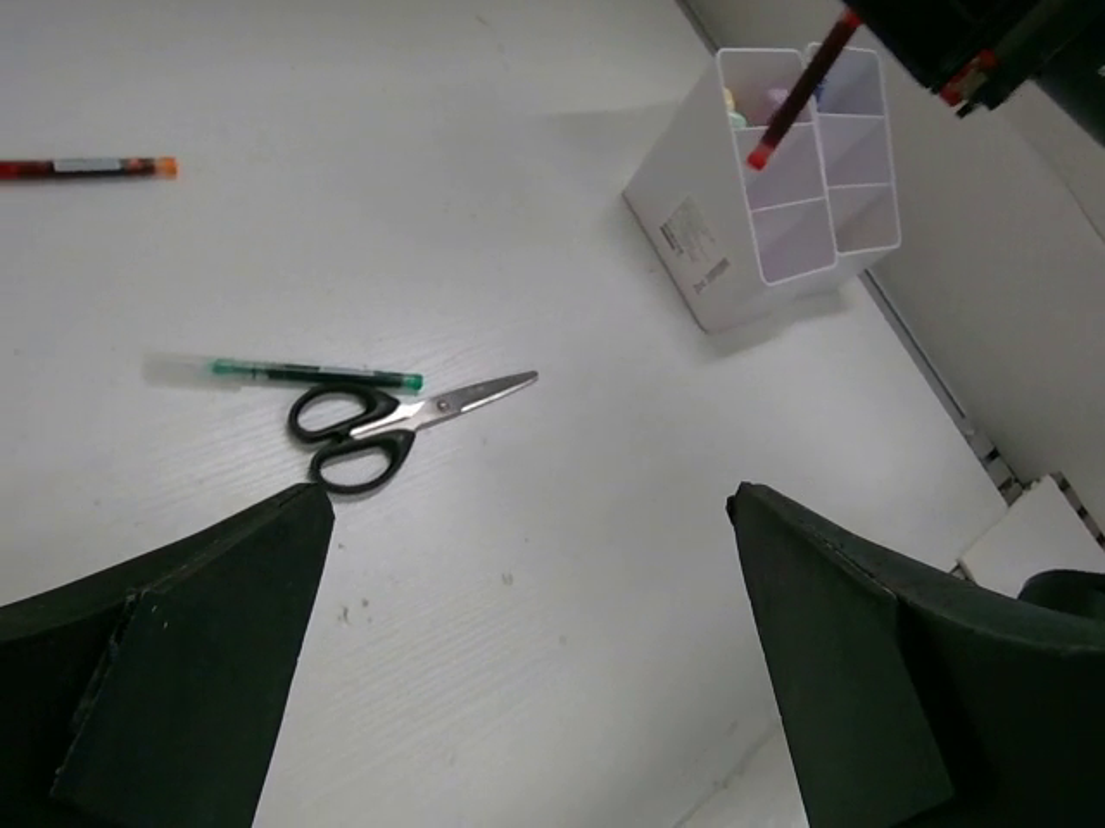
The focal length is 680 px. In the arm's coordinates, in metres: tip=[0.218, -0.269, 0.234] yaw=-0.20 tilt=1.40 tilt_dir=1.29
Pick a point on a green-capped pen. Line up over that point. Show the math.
Green-capped pen: pixel (294, 370)
Spot straight below the gripper: (357, 656)
Offset right in the image ≈ -0.055 m
Offset up in the image ≈ 0.144 m
Image right, in the arm's axes = (cos(yaw), sin(yaw)) = (cos(-0.20), sin(-0.20)) = (0.980, -0.199)
Image up, in the arm's axes = (-sin(yaw), cos(yaw)) = (0.199, 0.980)
Move = offset right × image right + offset up × image up = -0.055 × (0.980, -0.199) + 0.144 × (0.199, 0.980) = (-0.025, 0.152) m
Target = tip + move = (0.218, -0.269) + (-0.025, 0.152) = (0.193, -0.117) m
Distance to move = √((-0.025)² + 0.152²) = 0.154 m
Lined up before moving (within 0.02 m)? 0.154 ≥ 0.02, so no
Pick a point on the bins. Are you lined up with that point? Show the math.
Bins: pixel (691, 214)
Spot straight below the gripper: (357, 656)
Offset right in the image ≈ 0.191 m
Offset up in the image ≈ 0.314 m
Image right, in the arm's axes = (cos(yaw), sin(yaw)) = (cos(-0.20), sin(-0.20)) = (0.980, -0.199)
Image up, in the arm's axes = (-sin(yaw), cos(yaw)) = (0.199, 0.980)
Move = offset right × image right + offset up × image up = 0.191 × (0.980, -0.199) + 0.314 × (0.199, 0.980) = (0.250, 0.270) m
Target = tip + move = (0.218, -0.269) + (0.250, 0.270) = (0.468, 0.001) m
Distance to move = √(0.250² + 0.270²) = 0.368 m
Lined up (within 0.02 m)? 0.368 ≥ 0.02, so no
